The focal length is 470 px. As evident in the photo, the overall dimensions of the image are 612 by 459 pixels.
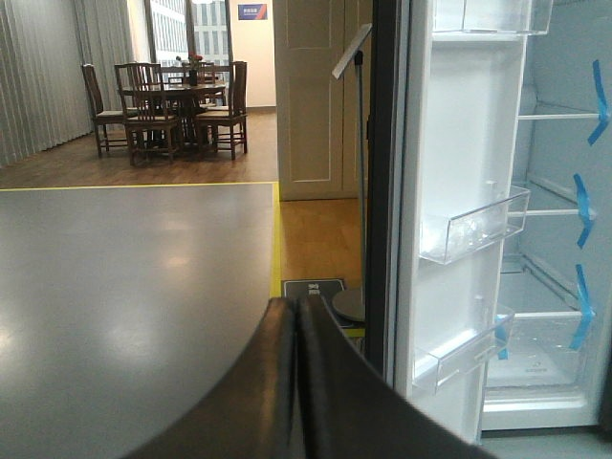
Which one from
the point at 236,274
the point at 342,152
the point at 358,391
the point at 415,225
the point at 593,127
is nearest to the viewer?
the point at 358,391

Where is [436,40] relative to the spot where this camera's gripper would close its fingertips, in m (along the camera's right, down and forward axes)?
(0.228, -0.300, 0.644)

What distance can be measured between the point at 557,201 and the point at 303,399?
153.2 centimetres

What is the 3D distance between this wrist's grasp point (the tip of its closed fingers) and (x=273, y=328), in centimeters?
2.4

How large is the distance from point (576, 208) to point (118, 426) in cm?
144.8

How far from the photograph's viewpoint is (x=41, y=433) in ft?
4.576

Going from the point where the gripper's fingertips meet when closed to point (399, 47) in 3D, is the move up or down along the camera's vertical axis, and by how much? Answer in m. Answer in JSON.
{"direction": "up", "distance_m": 0.286}

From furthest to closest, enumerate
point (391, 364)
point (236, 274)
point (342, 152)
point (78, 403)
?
1. point (342, 152)
2. point (236, 274)
3. point (78, 403)
4. point (391, 364)

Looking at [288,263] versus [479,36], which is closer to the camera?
[479,36]

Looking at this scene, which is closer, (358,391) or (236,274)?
(358,391)

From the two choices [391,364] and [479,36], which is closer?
[479,36]

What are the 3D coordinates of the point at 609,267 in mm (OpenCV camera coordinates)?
(799, 149, 1209)

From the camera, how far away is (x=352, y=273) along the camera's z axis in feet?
7.751

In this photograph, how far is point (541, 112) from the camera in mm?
1453

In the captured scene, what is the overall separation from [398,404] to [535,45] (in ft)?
5.522

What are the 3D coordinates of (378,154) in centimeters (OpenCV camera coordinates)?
(14.6, -9.4, 82.3)

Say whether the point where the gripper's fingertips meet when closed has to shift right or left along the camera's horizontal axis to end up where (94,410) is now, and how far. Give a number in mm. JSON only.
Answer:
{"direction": "left", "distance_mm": 620}

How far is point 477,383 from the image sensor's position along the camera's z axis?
3.778 feet

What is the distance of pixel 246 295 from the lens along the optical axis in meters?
2.161

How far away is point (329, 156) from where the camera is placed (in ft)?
11.977

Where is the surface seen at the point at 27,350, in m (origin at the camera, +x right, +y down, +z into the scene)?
(-1.009, 0.537, 1.805)

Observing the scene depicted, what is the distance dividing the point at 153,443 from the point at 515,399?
151.2 cm

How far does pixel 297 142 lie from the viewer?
11.893 ft

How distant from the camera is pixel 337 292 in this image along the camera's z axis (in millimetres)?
2184

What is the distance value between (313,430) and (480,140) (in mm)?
954

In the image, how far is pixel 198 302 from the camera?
211.8 centimetres

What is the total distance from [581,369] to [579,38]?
2.965 ft
